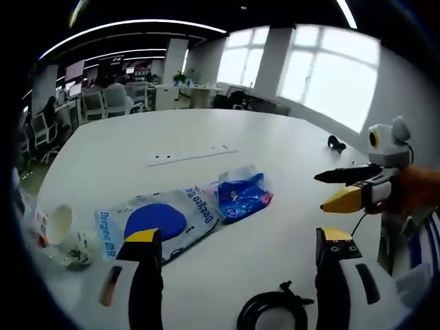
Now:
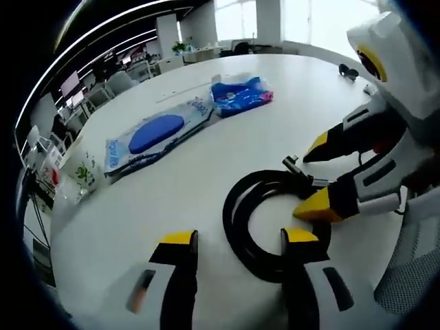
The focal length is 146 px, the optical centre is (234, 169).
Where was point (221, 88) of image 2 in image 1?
[226, 187]
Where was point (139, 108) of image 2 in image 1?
[130, 164]
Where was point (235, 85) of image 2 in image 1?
[239, 183]
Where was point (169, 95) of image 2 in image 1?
[164, 158]
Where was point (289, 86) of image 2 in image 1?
[285, 176]
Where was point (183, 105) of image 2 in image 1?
[182, 194]
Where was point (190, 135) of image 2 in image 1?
[194, 244]
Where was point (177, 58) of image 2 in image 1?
[175, 89]
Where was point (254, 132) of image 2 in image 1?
[255, 249]
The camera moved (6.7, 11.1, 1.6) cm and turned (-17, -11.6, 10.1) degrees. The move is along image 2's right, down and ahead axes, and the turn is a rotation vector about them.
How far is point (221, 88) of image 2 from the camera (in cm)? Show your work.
Match in image 1: (226, 187)
Lens distortion: too large to triangulate
Estimated depth ≈ 25.6 cm
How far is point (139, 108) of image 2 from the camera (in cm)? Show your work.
Match in image 1: (130, 164)
Lens distortion: too large to triangulate
Estimated depth ≈ 34.4 cm
